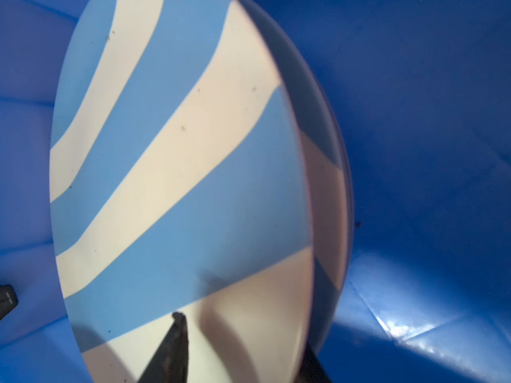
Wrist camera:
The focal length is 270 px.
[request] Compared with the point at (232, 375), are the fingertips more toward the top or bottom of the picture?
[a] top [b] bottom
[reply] a
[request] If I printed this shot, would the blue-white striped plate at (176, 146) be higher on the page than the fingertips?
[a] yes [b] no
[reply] a
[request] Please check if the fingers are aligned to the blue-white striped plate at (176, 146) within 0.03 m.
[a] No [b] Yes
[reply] a
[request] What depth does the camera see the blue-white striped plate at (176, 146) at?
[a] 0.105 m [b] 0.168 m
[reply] a
